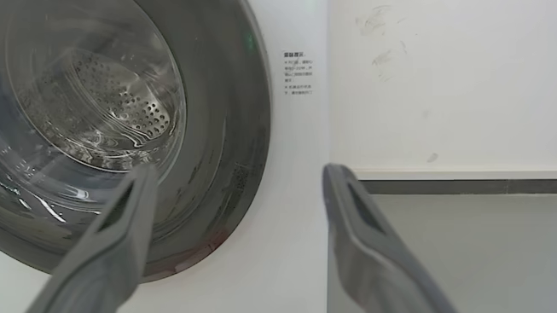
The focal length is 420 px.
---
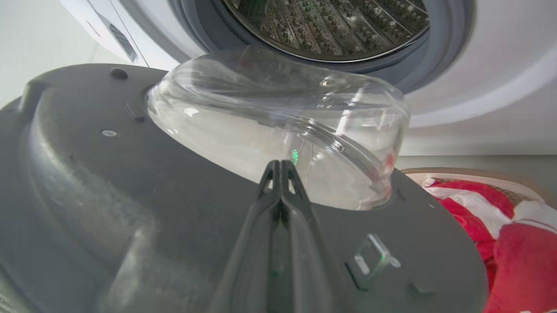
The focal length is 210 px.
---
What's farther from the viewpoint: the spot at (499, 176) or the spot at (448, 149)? The spot at (448, 149).
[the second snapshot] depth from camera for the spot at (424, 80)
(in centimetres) 26.7 centimetres.
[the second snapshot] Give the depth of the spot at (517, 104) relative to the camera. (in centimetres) 22.7 centimetres.
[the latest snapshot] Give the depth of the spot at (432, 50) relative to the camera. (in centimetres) 21.8 centimetres.
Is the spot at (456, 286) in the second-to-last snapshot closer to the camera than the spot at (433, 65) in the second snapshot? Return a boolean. False
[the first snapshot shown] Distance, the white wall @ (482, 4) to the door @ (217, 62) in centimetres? 81.2 centimetres.
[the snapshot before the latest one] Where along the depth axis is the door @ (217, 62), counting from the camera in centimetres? 40.1 centimetres.
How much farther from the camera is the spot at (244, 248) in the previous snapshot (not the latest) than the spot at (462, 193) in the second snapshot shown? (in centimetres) 16.5 centimetres.
